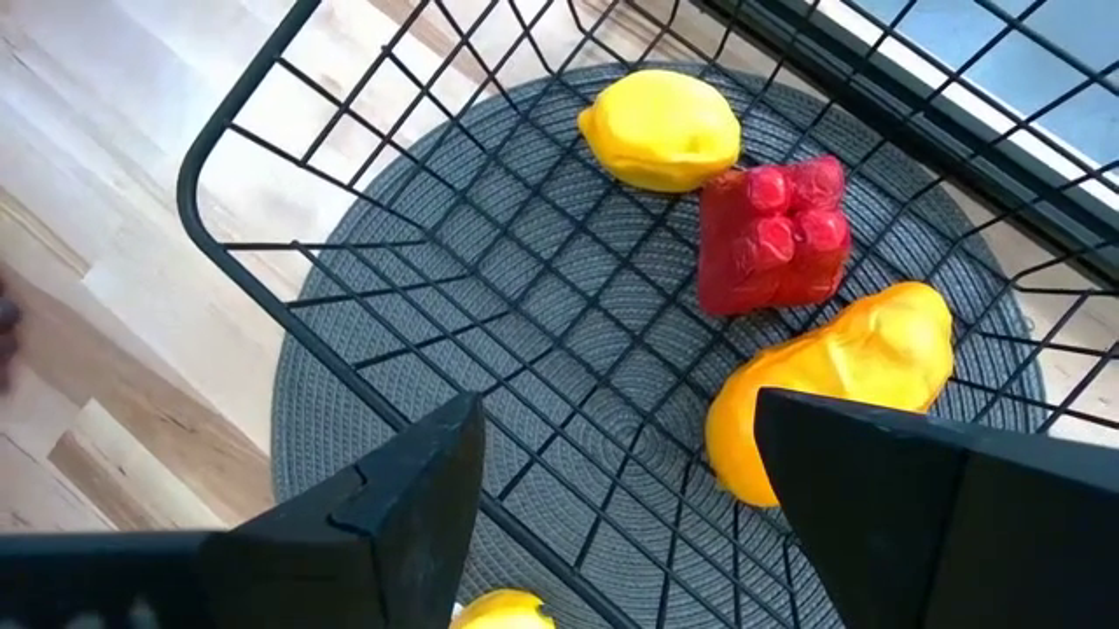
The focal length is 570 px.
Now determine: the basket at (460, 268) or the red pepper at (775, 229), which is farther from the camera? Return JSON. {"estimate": "basket"}
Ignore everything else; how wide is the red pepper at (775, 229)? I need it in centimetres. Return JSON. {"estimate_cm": 6.0}
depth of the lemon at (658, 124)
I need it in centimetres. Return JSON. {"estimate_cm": 23.5}
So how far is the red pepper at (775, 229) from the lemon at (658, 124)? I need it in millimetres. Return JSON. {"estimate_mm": 69}
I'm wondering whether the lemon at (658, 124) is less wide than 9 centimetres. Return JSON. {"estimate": true}
